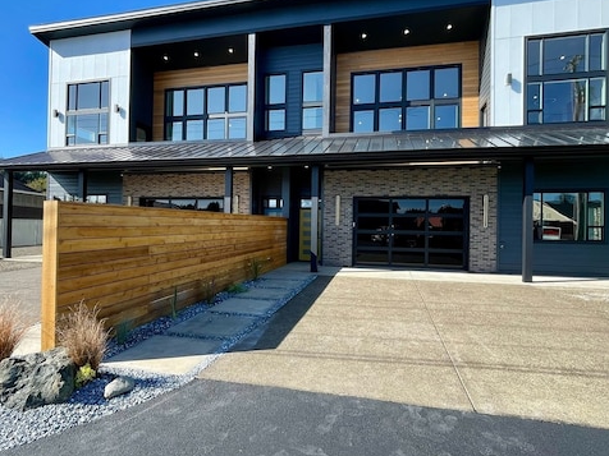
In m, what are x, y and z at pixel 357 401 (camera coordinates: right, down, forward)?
(0.49, 1.56, 3.11)

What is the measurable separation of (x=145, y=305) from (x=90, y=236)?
1469mm

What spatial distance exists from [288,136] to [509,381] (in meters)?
11.3

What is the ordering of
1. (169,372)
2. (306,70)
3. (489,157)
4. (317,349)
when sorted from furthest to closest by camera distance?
(306,70), (489,157), (317,349), (169,372)

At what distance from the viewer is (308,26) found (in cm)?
1150

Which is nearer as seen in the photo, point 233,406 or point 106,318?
point 233,406

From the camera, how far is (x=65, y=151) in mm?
14376

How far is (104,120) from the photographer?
14244mm

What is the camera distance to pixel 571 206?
32.7 ft

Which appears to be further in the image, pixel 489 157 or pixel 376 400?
pixel 489 157

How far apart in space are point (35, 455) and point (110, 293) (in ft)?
7.45

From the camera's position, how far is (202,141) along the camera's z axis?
44.8ft

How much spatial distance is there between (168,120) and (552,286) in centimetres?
1541

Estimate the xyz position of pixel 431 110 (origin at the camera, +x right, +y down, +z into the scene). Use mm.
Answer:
(4738, -4403, 11955)

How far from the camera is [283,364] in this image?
3.88 metres

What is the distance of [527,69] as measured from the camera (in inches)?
394

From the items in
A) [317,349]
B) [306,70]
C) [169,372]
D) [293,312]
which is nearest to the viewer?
[169,372]

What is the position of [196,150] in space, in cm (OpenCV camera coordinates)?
(-390, -288, 1213)

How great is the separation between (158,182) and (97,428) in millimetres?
12696

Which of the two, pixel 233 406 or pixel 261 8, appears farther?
pixel 261 8

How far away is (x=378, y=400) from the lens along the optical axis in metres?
3.13

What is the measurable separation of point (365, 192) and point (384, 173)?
936 millimetres

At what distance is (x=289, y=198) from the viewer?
12273mm
